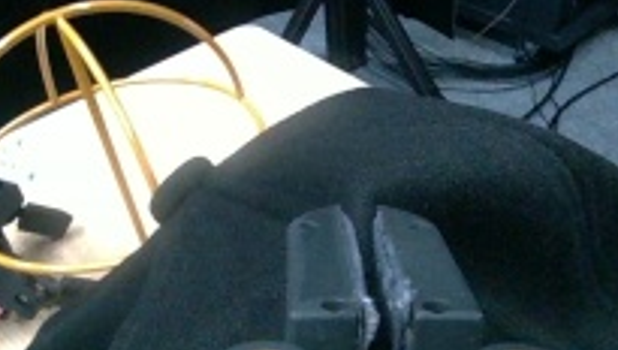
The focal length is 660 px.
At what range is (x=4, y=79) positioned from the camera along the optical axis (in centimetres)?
141.8

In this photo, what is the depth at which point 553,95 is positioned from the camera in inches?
65.82

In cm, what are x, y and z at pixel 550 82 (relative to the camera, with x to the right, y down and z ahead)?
(61.6, -23.1, 171.8)

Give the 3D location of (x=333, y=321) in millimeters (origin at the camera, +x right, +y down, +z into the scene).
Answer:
(3, 17, 76)

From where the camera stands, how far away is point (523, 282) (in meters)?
0.121

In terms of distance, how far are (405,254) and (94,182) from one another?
22.30 inches

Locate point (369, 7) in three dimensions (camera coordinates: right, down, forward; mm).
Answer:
(148, -410, 1669)

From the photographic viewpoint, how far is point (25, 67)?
1.433 meters

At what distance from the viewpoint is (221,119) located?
67.9 centimetres

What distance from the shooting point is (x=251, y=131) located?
65.7 cm

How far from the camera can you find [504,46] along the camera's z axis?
1836 mm

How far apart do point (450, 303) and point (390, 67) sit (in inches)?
69.87

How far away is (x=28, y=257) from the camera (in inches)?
21.38

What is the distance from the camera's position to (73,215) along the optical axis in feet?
1.909
